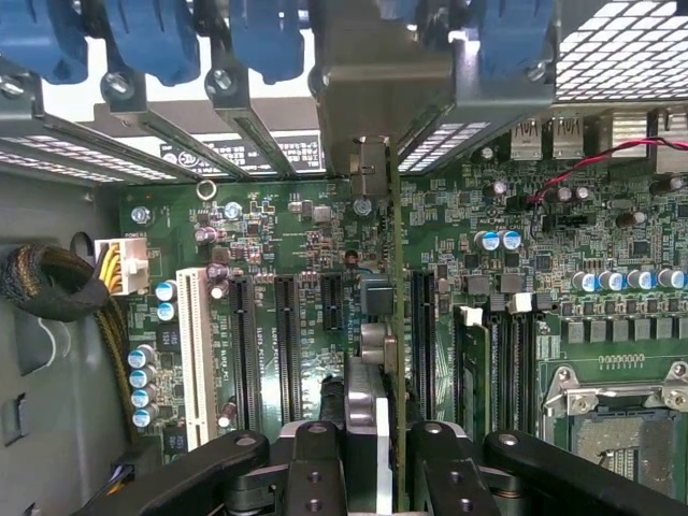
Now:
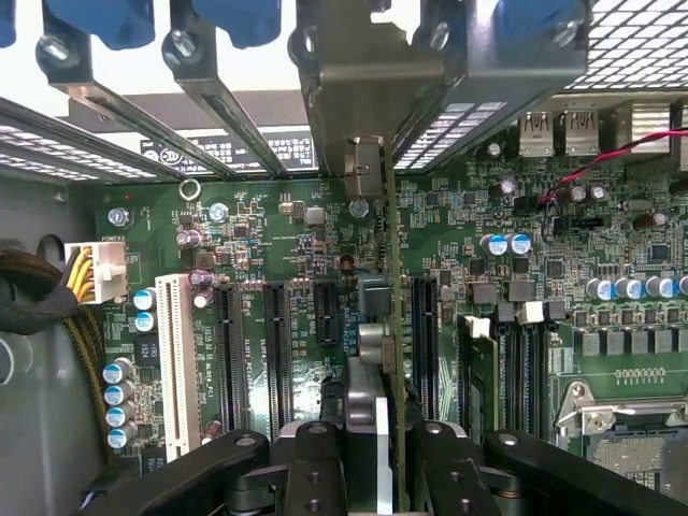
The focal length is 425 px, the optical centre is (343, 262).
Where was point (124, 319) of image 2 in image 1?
[146, 309]
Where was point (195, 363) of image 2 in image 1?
[211, 350]
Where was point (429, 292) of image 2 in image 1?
[427, 285]
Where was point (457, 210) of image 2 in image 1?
[453, 208]
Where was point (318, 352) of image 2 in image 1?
[325, 339]
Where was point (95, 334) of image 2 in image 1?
[120, 323]
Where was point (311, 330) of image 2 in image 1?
[318, 319]
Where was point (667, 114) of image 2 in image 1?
[644, 122]
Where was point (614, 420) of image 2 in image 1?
[597, 402]
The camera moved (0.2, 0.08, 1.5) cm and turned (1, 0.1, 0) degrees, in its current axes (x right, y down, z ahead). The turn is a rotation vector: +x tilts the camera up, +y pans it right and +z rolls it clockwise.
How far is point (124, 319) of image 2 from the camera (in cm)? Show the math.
Same point in image 1: (146, 309)
Lens distortion: small
Without the rotation = (146, 309) rotated by (-1, -0.1, 0) degrees = (145, 317)
Parallax in x = 145 - 124 = 21 px
Pixels from centre = 145 - 343 = -198 px
Depth = (focal length * move right - pixels from centre * move ahead) / parallax = (425 * 0.2 - (-198) * 1.5) / 21 = (85 - (-297)) / 21 = 382 / 21 = 18.2 cm
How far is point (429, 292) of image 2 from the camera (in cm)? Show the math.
Same point in image 1: (427, 285)
Lens distortion: small
Without the rotation = (427, 285) rotated by (-1, -0.1, 0) degrees = (426, 292)
Parallax in x = 426 - 429 = -3 px, too small to triangulate
Depth by eye ~ 17.2 cm
